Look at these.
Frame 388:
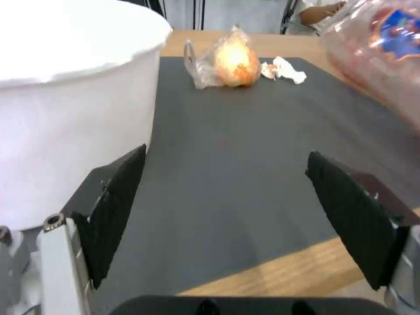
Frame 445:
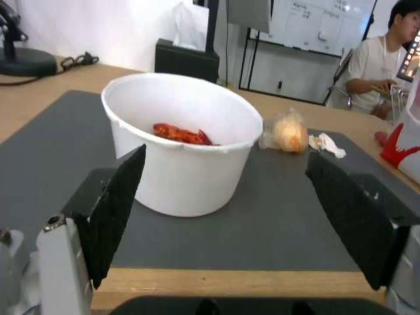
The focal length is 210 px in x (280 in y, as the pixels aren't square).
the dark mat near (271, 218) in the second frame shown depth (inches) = 12.5
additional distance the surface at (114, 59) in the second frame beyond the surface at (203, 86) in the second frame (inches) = 12.9
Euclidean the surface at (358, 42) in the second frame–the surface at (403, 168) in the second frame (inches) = 119.8
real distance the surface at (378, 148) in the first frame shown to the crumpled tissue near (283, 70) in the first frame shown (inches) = 7.9
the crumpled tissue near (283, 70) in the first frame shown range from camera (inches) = 16.7
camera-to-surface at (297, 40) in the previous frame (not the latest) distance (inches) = 29.1
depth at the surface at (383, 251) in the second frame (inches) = 3.1
